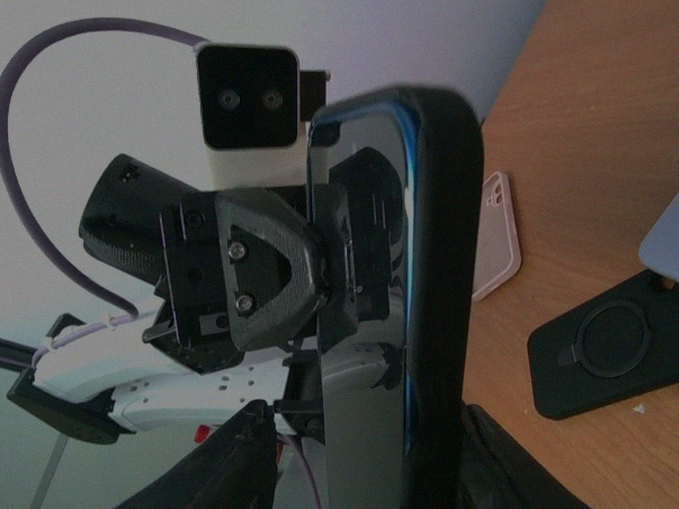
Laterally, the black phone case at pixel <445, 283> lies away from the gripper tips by 1.2cm right.
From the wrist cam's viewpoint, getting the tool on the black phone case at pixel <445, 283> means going up.
